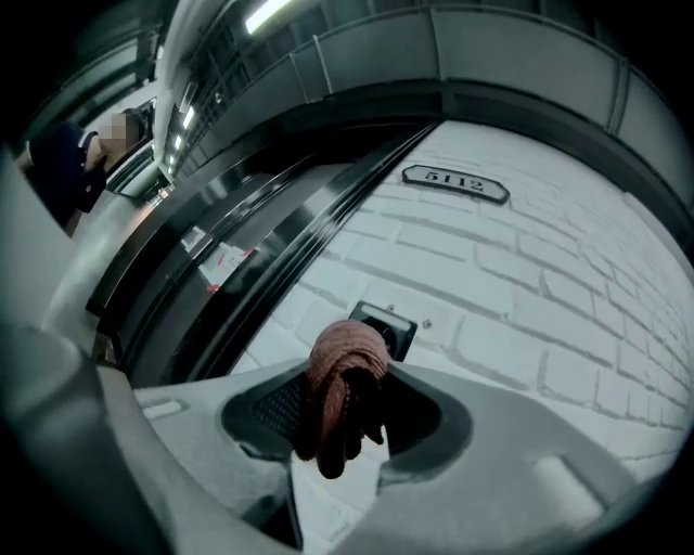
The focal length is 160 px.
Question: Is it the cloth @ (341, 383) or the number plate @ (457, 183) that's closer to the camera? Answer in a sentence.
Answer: Weighing the cloth @ (341, 383) against the number plate @ (457, 183) for camera distance, the nearer is the cloth.

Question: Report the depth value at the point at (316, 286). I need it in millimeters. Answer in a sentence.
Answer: The estimated depth of the point at (316, 286) from the camera is 244 mm.

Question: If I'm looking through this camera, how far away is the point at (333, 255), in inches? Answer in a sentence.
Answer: Relative to the camera, the point at (333, 255) sits at a depth of 10.7 in.

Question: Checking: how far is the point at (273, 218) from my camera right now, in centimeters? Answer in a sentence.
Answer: The range from the camera to the point at (273, 218) is 78.6 cm.

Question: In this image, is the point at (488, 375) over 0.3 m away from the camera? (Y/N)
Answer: N

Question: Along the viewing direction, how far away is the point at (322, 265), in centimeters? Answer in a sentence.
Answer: In this image, the depth of the point at (322, 265) is roughly 26.6 cm.

